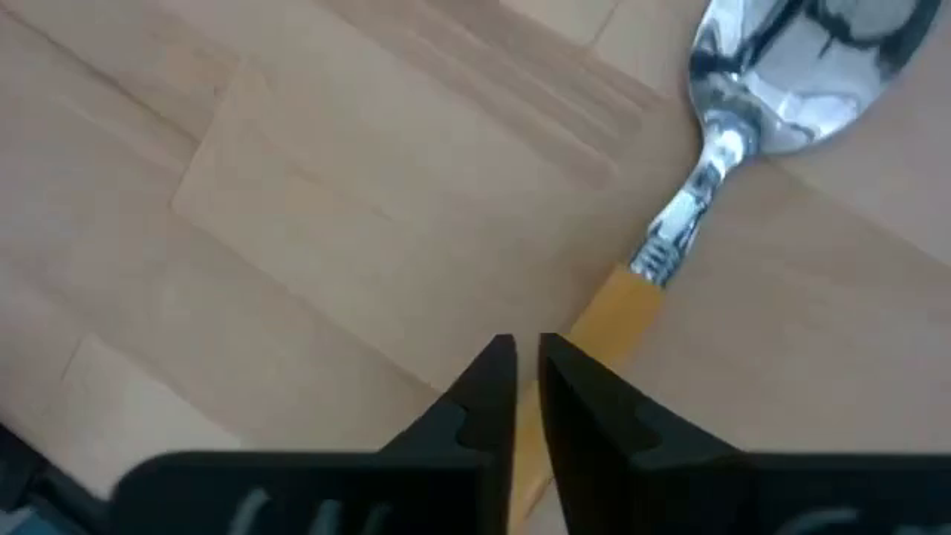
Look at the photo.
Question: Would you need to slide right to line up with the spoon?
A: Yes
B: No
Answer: A: Yes

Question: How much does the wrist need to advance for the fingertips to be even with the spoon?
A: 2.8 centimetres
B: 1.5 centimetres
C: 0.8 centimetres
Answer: A: 2.8 centimetres

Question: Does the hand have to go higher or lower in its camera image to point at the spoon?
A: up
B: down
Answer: A: up

